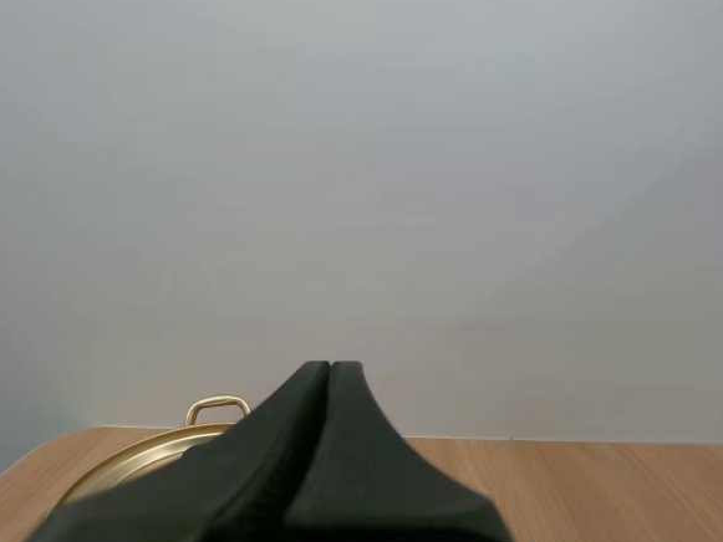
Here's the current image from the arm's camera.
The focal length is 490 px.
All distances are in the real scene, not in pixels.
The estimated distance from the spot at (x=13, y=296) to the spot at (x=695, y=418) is 716 millimetres.
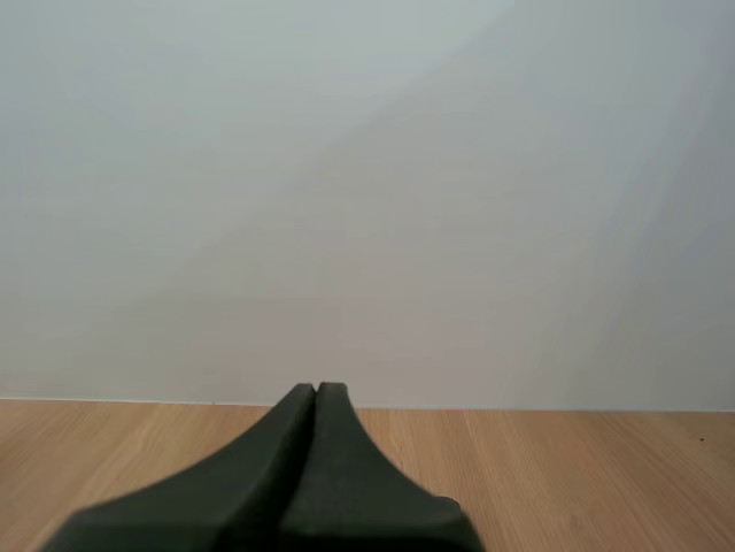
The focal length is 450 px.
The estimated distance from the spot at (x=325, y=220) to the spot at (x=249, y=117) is 120 millimetres.
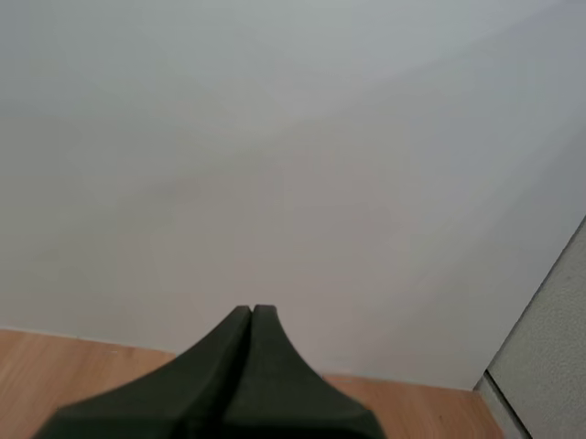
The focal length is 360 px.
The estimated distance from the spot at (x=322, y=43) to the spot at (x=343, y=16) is 28 millimetres.
